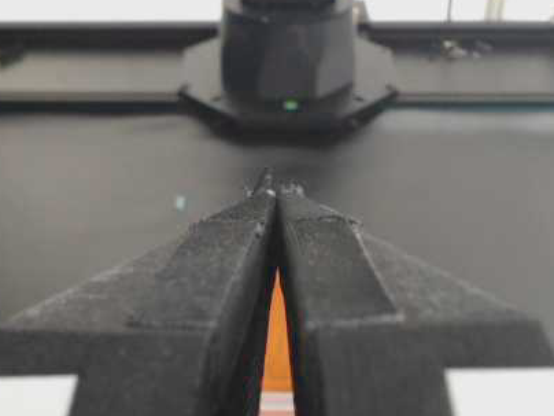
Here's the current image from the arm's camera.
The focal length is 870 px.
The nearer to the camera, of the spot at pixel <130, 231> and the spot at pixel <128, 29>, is the spot at pixel <130, 231>.
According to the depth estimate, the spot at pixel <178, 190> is 589 millimeters from the camera.
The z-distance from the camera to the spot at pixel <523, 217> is 561 millimeters.
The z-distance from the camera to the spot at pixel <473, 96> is 705 millimeters.
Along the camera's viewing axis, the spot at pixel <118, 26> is 805 millimeters out.
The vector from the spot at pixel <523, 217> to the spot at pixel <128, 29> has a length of 419 millimeters.
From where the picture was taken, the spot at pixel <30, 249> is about 533 millimeters away.
